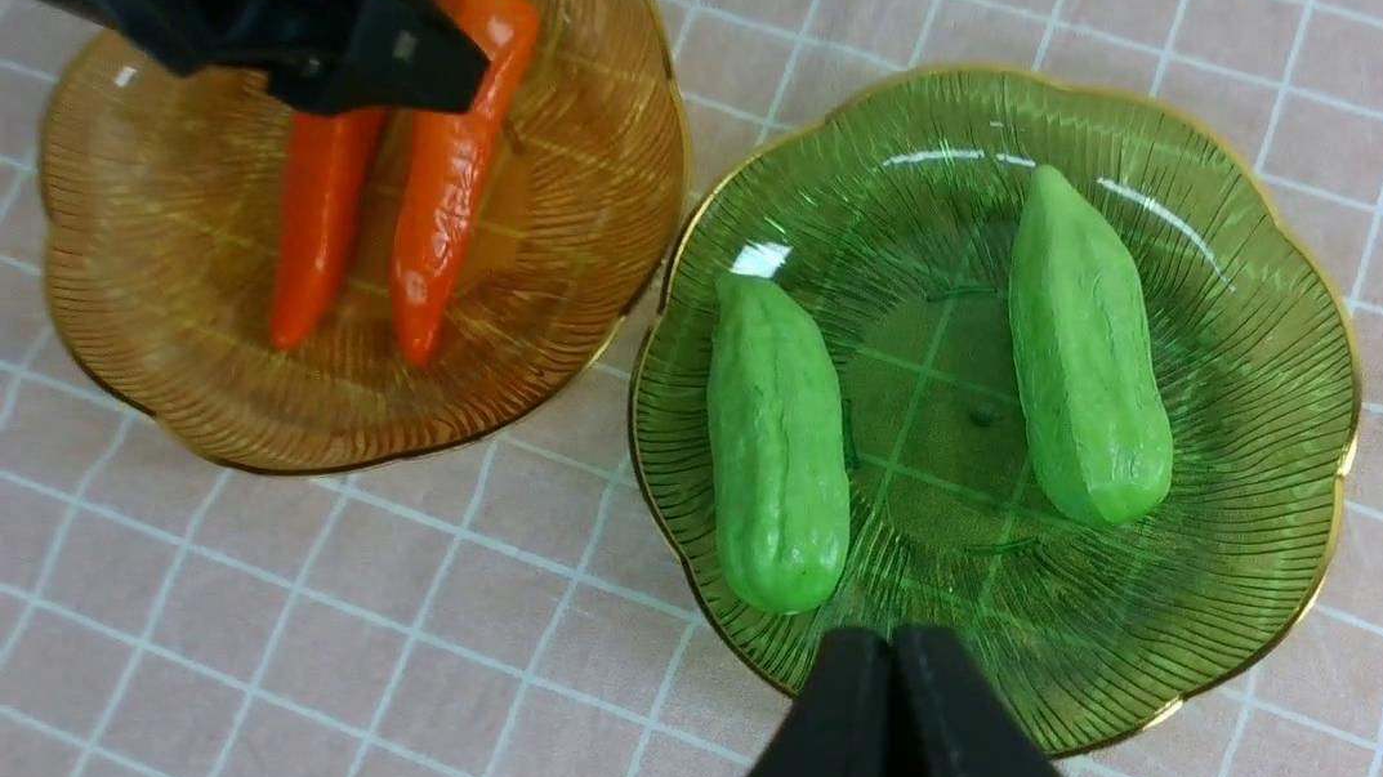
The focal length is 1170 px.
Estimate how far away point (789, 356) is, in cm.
41.0
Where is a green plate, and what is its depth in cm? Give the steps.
Location: (1109, 620)
Edge pixels: (656, 322), (1343, 483)
Span in the image = √((1343 - 656)² + (483 - 322)²) = 706 px
Actual span ≈ 24.8 cm
Depth = focal length · actual span / span in the image = 1170 · 24.8 / 706 = 41.1 cm
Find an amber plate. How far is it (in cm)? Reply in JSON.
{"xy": [163, 150], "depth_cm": 46.7}
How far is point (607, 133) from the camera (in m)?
0.47
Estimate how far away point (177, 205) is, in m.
0.47
